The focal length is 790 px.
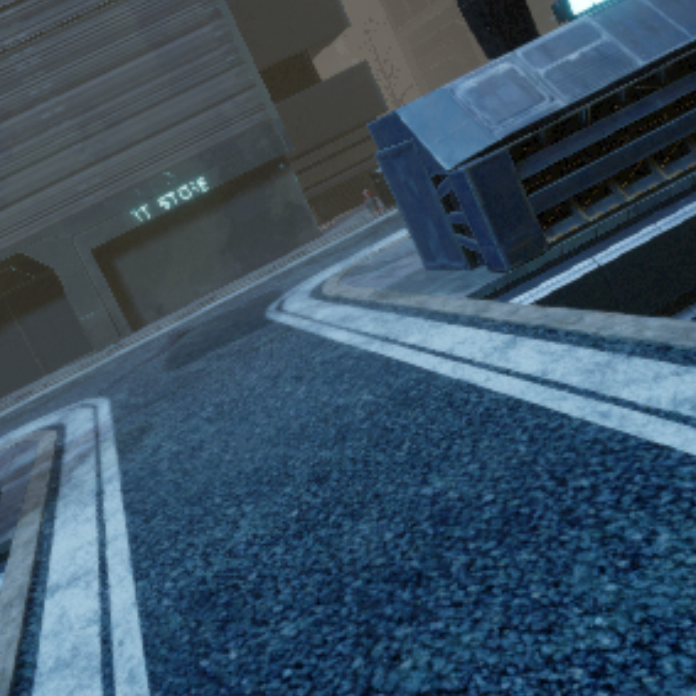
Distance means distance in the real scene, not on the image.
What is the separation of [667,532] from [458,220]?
5.83 m

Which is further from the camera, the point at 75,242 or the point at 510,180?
the point at 75,242

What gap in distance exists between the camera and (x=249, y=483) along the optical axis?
19.5 ft

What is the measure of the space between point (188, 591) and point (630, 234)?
6018 mm

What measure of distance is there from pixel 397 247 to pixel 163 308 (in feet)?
23.5

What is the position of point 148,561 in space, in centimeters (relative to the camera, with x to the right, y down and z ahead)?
(-140, 148, 533)

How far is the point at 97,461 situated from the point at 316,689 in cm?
575

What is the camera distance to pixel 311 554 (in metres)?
4.53

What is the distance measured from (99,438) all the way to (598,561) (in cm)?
722

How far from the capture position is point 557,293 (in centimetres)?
824

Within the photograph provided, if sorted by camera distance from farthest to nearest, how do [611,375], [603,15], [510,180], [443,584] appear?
[603,15] > [510,180] > [611,375] > [443,584]

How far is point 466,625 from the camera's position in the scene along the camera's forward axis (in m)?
3.43

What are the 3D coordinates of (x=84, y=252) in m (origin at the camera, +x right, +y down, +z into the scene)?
(-6.03, -2.19, 17.12)

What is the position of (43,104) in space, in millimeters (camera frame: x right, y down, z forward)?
(-6800, -5434, 16467)

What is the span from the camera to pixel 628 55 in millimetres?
8935

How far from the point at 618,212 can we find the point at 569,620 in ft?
21.3

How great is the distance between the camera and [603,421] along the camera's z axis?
183 inches

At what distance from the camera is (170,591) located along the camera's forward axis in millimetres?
4777

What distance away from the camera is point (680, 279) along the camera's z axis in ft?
28.4

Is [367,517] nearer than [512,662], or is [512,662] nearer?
[512,662]

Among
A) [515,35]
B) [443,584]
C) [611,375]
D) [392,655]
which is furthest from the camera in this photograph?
[515,35]

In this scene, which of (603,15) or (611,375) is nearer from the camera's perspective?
(611,375)

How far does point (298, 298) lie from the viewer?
12660mm
